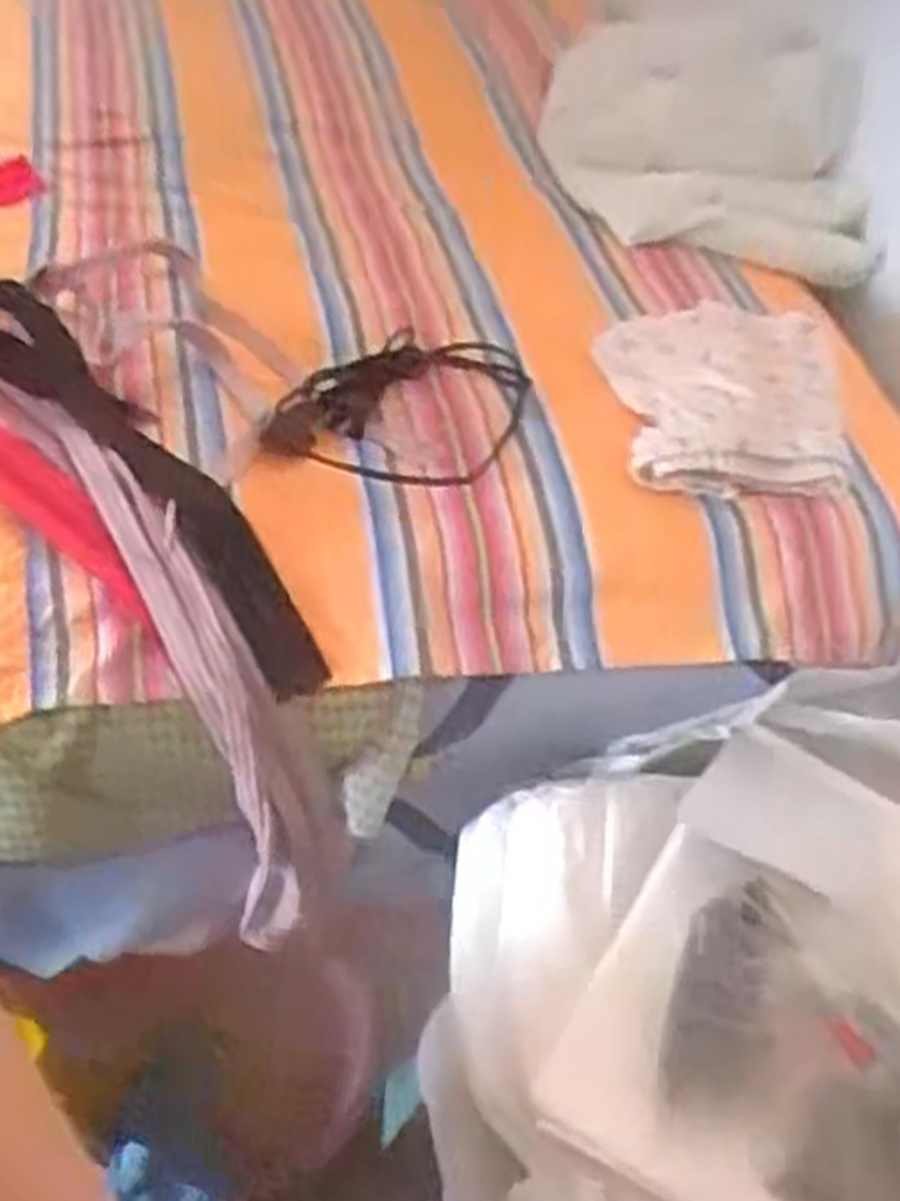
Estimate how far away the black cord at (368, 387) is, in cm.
73.1
